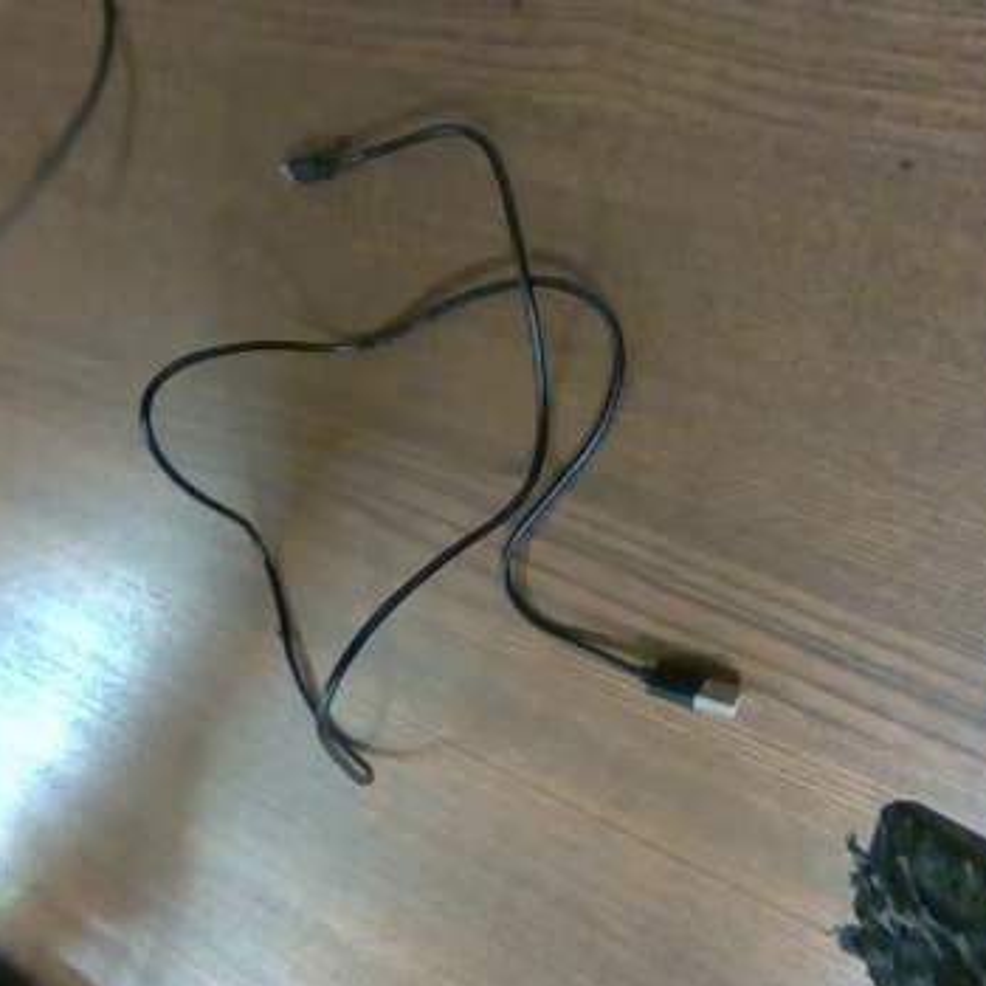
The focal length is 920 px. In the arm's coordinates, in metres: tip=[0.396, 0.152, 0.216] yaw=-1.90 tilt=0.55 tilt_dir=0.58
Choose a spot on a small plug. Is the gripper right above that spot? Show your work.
Small plug: at (688, 677)
Where the gripper would land: (740, 553)
Error right in the image ≈ -0.015 m
Error up in the image ≈ -0.042 m
Image right, in the arm's axes = (cos(yaw), sin(yaw)) = (cos(-1.90), sin(-1.90)) = (-0.323, -0.946)
Image up, in the arm's axes = (-sin(yaw), cos(yaw)) = (0.946, -0.323)
Move = error right * image right + error up * image up = -0.015 * (-0.323, -0.946) + (-0.042) * (0.946, -0.323) = (-0.035, 0.028) m
New position = tip + move = (0.396, 0.152) + (-0.035, 0.028) = (0.361, 0.180) m
Distance to move = sqrt((-0.035)^2 + 0.028^2) = 0.045 m
Lined up (within 0.02 m)? 0.045 >= 0.02, so no
